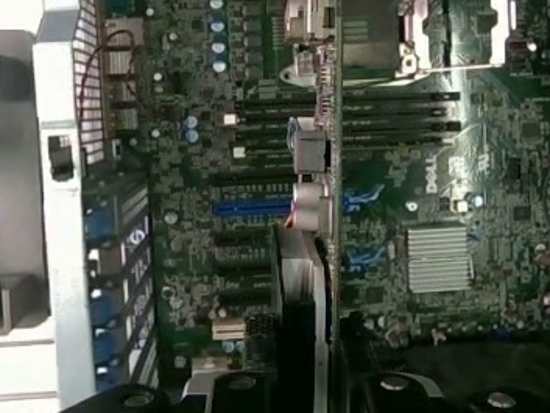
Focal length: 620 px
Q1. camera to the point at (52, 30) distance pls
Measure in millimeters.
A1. It's about 258 mm away.

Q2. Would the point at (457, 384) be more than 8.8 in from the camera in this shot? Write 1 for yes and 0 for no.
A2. 1

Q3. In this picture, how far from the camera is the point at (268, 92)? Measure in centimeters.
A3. Roughly 40.7 cm from the viewpoint.

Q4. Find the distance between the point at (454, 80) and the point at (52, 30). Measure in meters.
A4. Estimated: 0.267 m.

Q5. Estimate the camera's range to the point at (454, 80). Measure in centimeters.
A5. It's about 41.1 cm away.

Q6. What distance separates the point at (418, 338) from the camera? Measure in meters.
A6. Roughly 0.438 m from the viewpoint.

